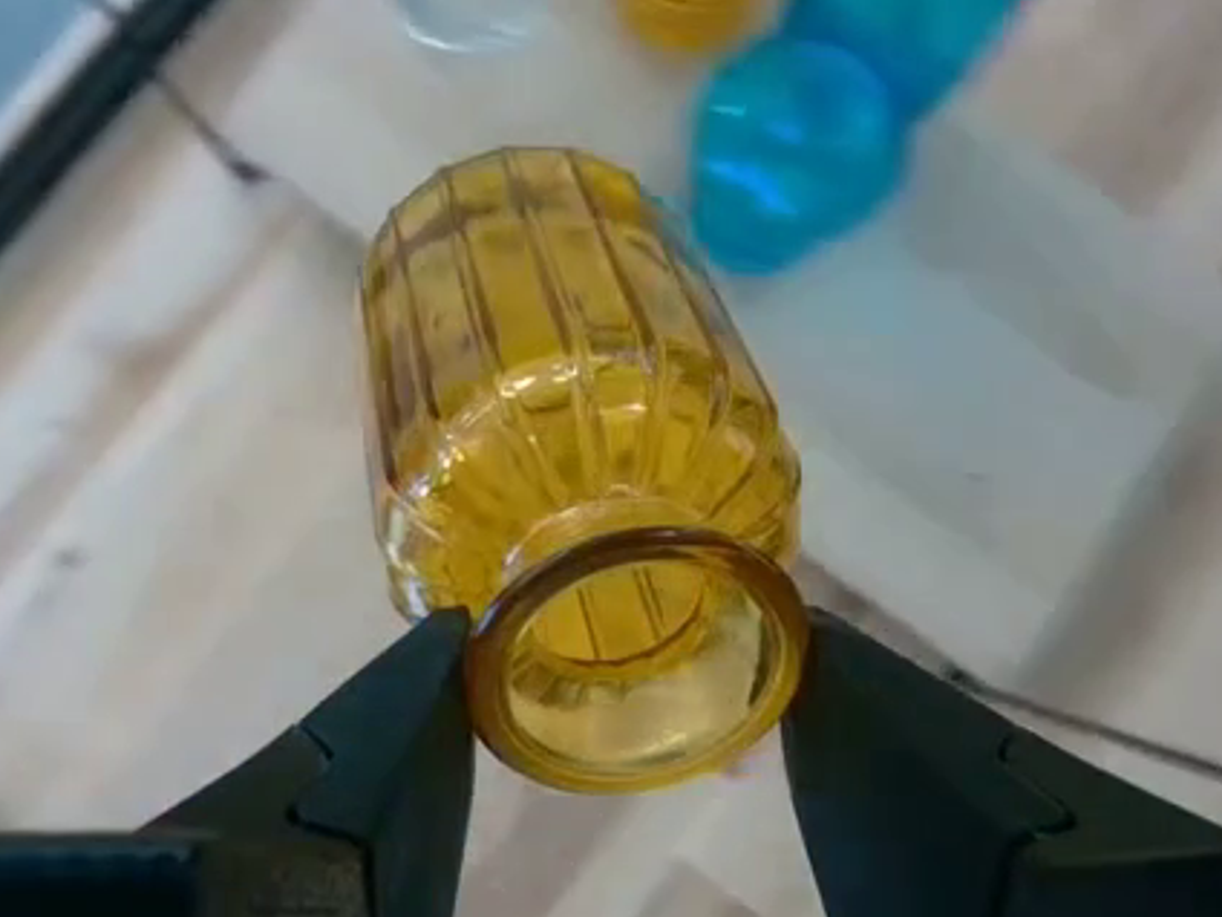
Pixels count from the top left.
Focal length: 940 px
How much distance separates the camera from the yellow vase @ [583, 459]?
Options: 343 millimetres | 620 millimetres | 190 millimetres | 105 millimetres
105 millimetres
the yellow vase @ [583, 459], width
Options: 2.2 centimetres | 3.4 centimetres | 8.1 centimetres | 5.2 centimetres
5.2 centimetres
